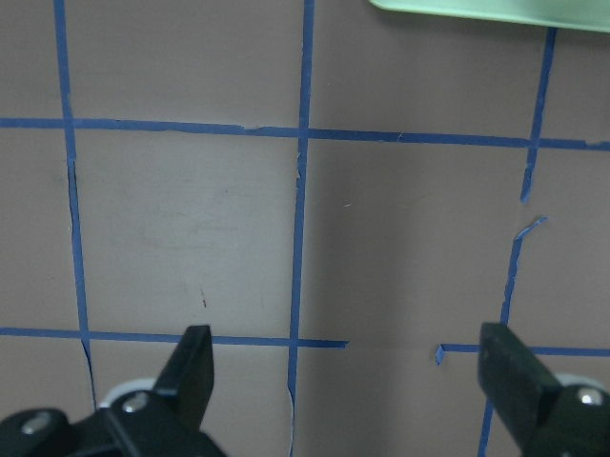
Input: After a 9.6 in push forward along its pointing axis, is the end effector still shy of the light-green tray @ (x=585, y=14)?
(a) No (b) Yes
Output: b
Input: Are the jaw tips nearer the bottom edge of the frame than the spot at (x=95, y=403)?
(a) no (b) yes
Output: a
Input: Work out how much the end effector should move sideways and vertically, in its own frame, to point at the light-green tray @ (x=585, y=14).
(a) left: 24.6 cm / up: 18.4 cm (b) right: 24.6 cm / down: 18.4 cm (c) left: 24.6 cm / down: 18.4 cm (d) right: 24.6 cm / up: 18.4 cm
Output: d
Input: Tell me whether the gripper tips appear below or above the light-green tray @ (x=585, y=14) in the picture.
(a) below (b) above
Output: a
